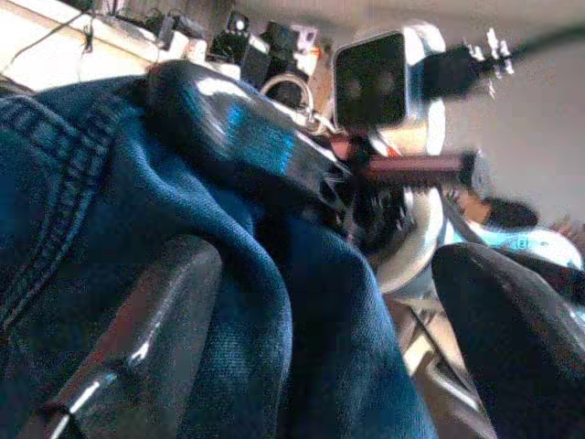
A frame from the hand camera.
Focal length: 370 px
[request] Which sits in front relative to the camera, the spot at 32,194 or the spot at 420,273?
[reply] spot at 32,194
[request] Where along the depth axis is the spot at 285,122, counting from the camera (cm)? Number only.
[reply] 11.6
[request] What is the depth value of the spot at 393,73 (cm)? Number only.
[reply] 13.9
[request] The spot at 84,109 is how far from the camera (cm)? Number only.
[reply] 10.2
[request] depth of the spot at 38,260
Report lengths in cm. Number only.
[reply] 10.1
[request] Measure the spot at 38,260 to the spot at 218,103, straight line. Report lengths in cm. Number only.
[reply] 6.5
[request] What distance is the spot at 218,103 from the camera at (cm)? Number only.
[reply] 10.1
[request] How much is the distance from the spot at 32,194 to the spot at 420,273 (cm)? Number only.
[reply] 15.9
